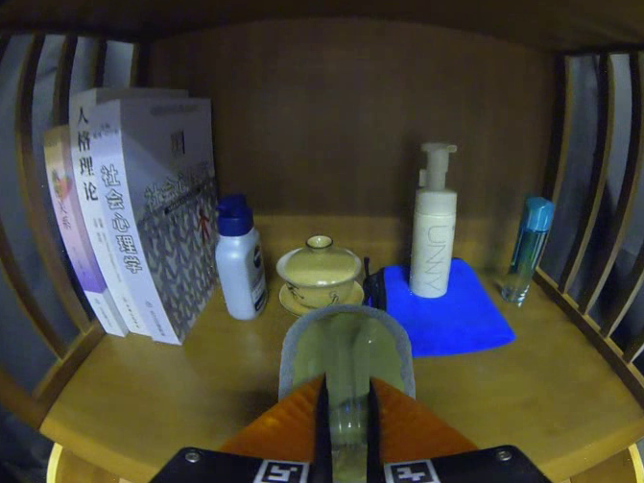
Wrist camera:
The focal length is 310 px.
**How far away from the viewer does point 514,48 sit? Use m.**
0.256 m.

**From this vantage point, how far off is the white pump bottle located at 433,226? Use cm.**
29.0 cm.

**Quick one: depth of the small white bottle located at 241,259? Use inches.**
10.7 in.

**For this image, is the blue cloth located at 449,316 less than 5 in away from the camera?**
No.

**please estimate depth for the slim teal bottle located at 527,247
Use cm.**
29.0 cm.

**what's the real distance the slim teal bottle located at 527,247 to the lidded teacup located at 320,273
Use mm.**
226 mm.

